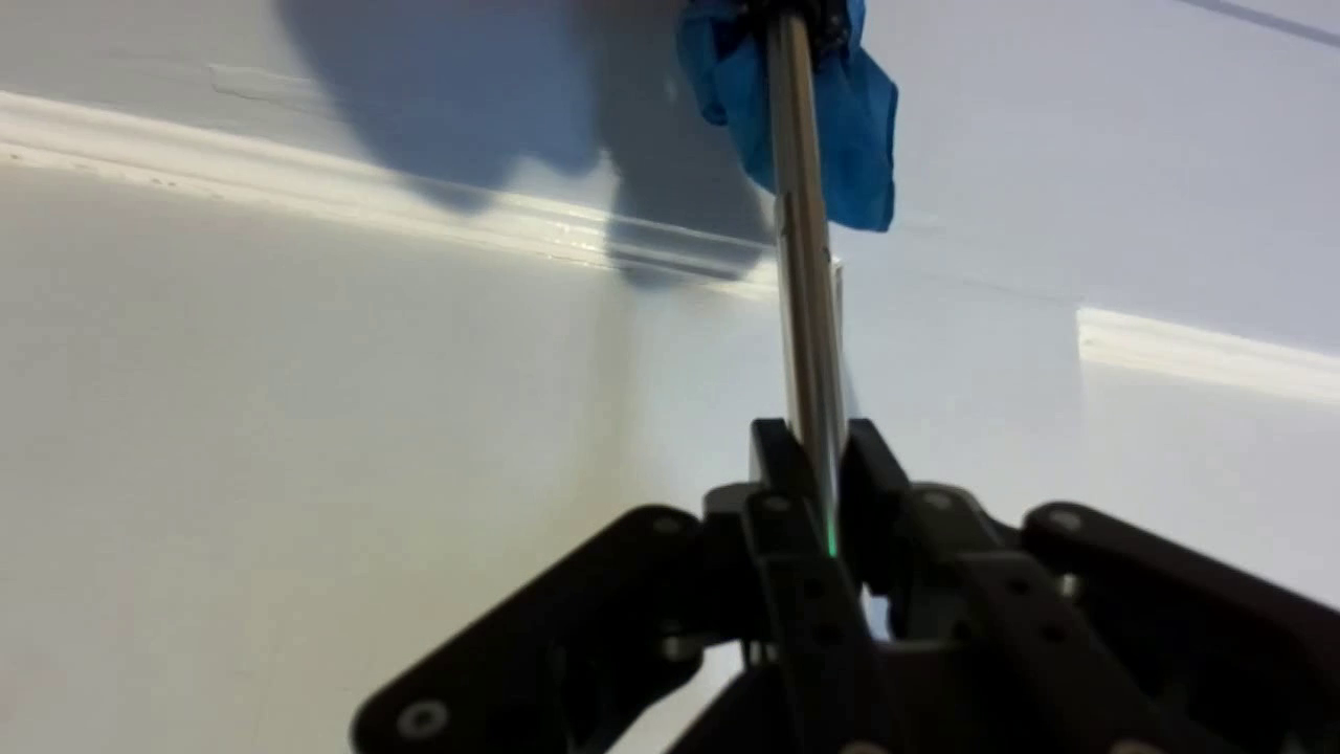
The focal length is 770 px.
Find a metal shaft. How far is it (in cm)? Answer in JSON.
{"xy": [817, 420], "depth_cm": 16.0}
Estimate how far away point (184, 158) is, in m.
0.244
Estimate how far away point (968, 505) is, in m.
0.127
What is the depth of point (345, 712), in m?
0.218
